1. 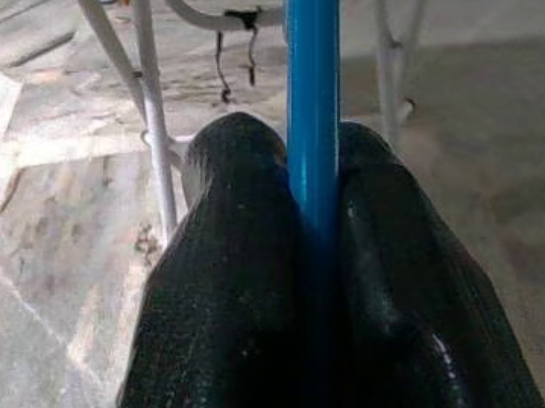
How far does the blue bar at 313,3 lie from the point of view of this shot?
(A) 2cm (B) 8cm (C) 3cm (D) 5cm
B
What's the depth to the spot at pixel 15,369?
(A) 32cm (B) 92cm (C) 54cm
B
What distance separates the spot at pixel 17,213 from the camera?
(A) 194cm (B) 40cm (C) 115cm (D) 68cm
C
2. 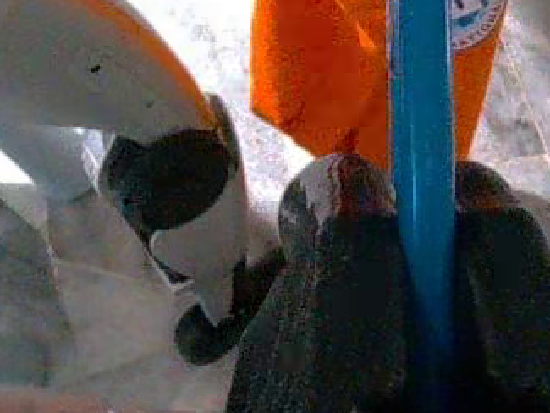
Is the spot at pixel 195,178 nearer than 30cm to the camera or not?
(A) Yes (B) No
B
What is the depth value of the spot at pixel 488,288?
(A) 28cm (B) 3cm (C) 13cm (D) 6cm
D
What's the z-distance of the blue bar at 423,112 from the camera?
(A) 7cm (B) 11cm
A
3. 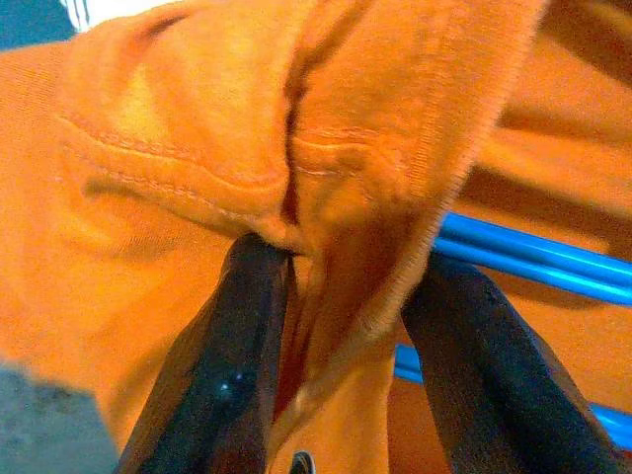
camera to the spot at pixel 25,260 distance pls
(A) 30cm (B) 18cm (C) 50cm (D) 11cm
D
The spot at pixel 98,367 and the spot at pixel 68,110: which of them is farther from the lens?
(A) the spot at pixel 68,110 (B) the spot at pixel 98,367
B
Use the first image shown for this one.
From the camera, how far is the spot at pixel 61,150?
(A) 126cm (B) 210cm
A
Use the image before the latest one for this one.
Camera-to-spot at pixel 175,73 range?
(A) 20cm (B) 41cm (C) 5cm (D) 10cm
B
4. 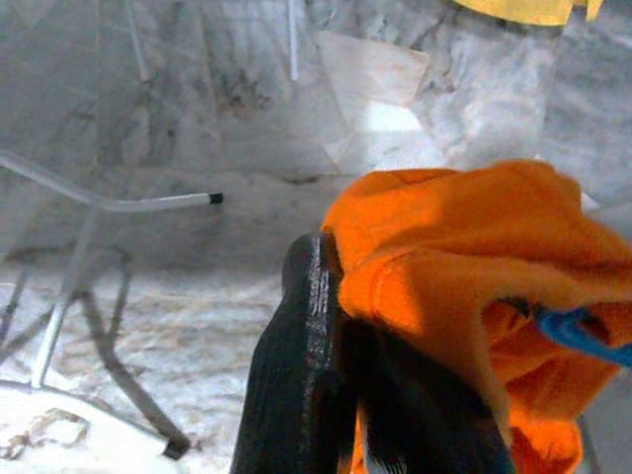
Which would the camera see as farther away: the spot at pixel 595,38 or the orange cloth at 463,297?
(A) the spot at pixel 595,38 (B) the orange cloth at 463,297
A
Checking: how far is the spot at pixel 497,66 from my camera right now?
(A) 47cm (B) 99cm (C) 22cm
B
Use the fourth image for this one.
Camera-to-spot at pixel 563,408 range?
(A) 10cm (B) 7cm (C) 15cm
A
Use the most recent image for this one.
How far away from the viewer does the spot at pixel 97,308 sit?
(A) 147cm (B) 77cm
B
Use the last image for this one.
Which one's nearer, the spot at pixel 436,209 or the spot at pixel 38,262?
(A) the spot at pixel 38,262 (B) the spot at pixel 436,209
B
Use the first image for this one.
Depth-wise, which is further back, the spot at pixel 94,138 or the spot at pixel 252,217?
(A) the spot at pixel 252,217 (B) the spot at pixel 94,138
B
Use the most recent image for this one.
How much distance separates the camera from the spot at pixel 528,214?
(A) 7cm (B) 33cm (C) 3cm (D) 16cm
A
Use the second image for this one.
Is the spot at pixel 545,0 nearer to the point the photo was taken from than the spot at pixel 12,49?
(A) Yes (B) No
B
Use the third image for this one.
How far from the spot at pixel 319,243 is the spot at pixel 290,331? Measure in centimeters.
3cm
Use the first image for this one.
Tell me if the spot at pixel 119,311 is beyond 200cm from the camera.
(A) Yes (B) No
B
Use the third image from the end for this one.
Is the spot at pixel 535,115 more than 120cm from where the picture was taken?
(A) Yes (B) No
B
